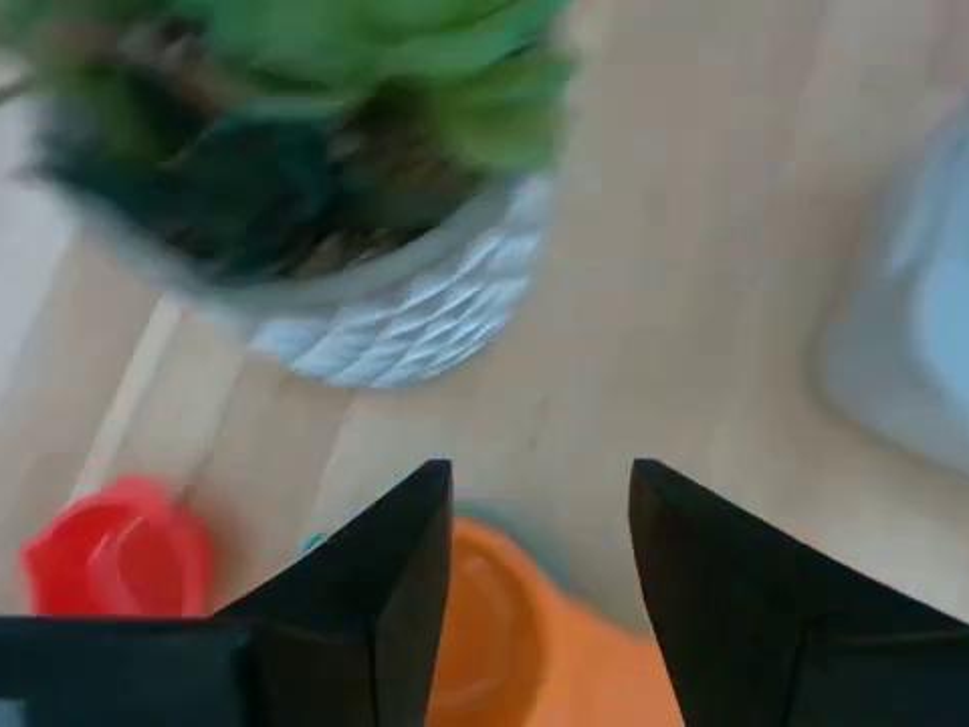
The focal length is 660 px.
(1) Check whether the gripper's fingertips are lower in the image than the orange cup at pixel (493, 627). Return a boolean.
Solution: False
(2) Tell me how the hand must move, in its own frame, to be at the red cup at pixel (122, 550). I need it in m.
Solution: 0.147 m left, then 0.094 m down, then 0.113 m forward
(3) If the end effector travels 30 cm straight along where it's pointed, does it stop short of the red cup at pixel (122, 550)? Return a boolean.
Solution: False
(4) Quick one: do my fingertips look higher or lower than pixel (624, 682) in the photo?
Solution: Higher
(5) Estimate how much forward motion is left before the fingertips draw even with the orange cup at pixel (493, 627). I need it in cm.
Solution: Approximately 6.5 cm
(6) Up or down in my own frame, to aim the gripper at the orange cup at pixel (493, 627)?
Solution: Down
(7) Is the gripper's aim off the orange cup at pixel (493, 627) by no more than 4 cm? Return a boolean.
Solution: False
